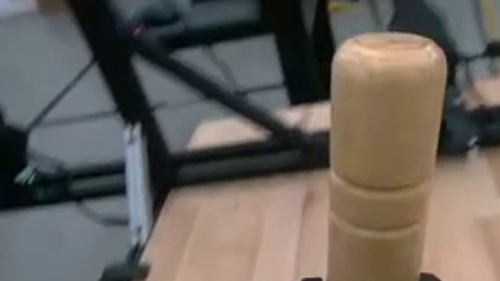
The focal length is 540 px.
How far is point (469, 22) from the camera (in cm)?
310.8
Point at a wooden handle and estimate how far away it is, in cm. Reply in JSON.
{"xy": [389, 65], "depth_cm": 7.3}
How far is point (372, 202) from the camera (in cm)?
8.3
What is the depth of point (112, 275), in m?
0.634
